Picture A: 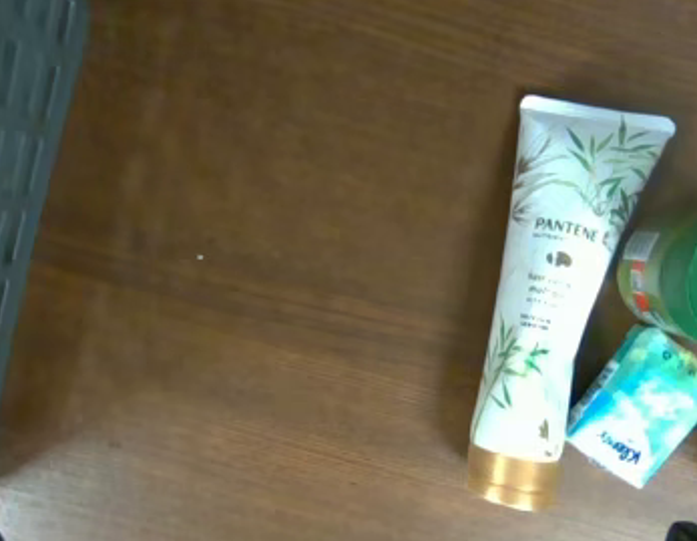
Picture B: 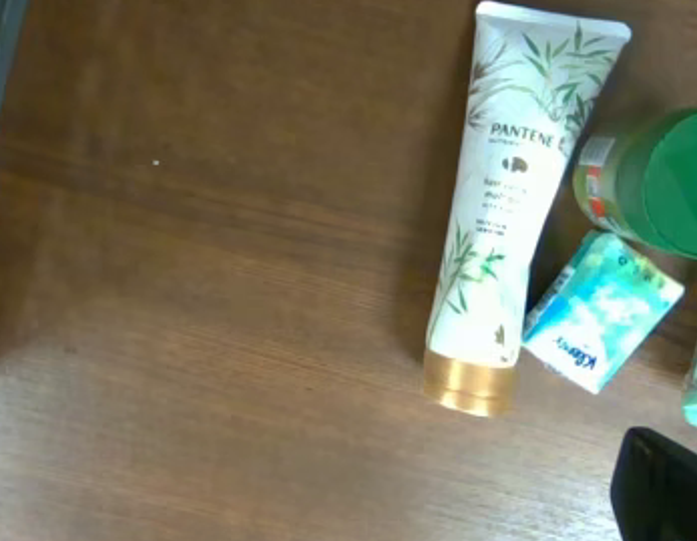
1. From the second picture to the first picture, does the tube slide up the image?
no
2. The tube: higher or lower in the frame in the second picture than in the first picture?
higher
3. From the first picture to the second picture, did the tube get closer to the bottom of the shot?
no
